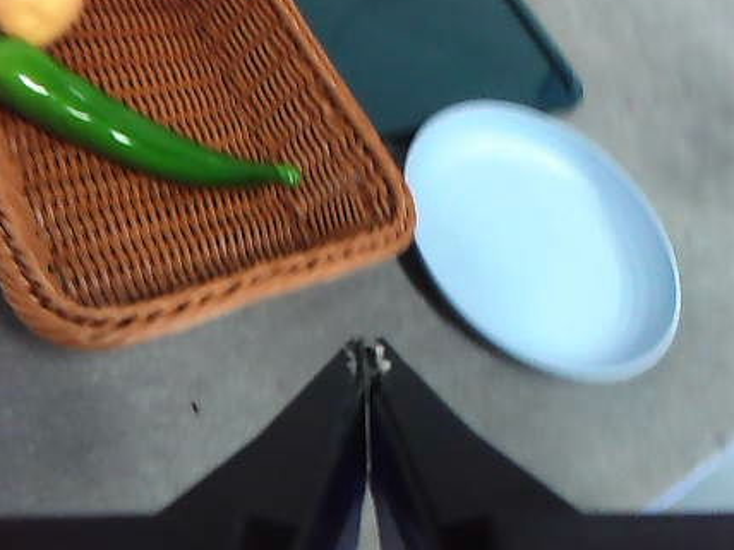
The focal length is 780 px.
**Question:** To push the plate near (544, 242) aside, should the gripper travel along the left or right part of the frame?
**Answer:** right

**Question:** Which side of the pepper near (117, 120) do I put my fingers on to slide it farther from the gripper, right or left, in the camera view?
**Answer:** right

